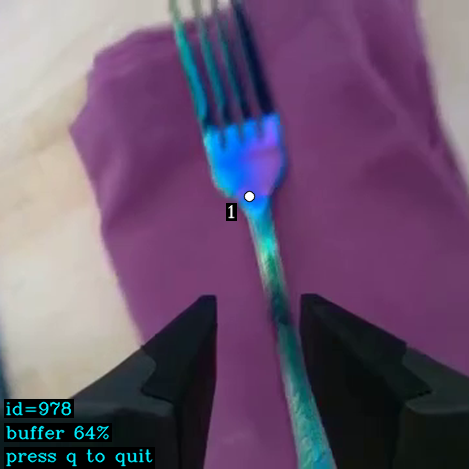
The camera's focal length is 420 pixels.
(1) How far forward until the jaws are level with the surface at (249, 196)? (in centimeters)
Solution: 3.8 cm
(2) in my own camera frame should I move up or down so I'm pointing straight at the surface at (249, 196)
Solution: Up
